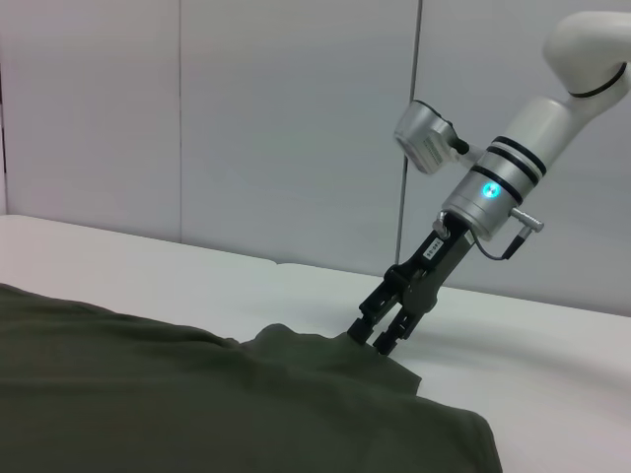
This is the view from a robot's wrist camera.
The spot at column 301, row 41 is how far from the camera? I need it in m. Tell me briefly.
0.870 m or so.

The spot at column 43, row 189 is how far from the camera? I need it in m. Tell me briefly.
1.100 m or so.

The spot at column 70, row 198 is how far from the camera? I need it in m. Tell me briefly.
1.085 m or so.

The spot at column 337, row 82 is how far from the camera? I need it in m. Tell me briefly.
0.862 m or so.

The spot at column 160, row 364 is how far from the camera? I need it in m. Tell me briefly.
0.559 m or so.

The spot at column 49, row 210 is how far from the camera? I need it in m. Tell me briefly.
1.106 m or so.

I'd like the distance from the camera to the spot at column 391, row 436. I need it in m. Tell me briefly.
Approximately 0.453 m.

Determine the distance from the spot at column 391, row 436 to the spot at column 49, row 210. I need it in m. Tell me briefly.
0.868 m

